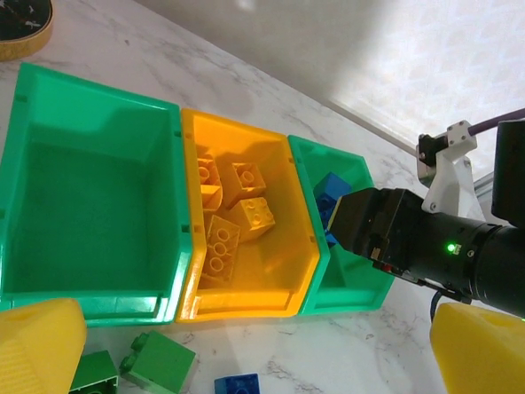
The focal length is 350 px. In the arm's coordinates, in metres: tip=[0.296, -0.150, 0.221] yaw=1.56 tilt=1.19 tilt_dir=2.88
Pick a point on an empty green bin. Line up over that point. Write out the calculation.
Empty green bin: at (96, 89)
Spot straight below the gripper: (106, 390)
Gap right in the image ≈ -0.070 m
Gap up in the image ≈ 0.198 m
Image right, in the arm's axes = (cos(yaw), sin(yaw)) = (cos(1.56), sin(1.56)) = (0.011, 1.000)
Image up, in the arm's axes = (-sin(yaw), cos(yaw)) = (-1.000, 0.011)
Move = gap right × image right + gap up × image up = -0.070 × (0.011, 1.000) + 0.198 × (-1.000, 0.011) = (-0.199, -0.068) m
Goal = tip + move = (0.296, -0.150) + (-0.199, -0.068) = (0.097, -0.218) m
Length of the move = √((-0.199)² + (-0.068)²) = 0.210 m
Lined up before the move (within 0.02 m)? 0.210 ≥ 0.02, so no
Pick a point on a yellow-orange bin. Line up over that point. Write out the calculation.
Yellow-orange bin: at (238, 133)
Spot straight below the gripper: (106, 390)
Gap right in the image ≈ 0.058 m
Gap up in the image ≈ 0.226 m
Image right, in the arm's axes = (cos(yaw), sin(yaw)) = (cos(1.56), sin(1.56)) = (0.011, 1.000)
Image up, in the arm's axes = (-sin(yaw), cos(yaw)) = (-1.000, 0.011)
Move = gap right × image right + gap up × image up = 0.058 × (0.011, 1.000) + 0.226 × (-1.000, 0.011) = (-0.225, 0.060) m
Goal = tip + move = (0.296, -0.150) + (-0.225, 0.060) = (0.071, -0.090) m
Length of the move = √((-0.225)² + 0.060²) = 0.233 m
Lined up before the move (within 0.02 m)? 0.233 ≥ 0.02, so no
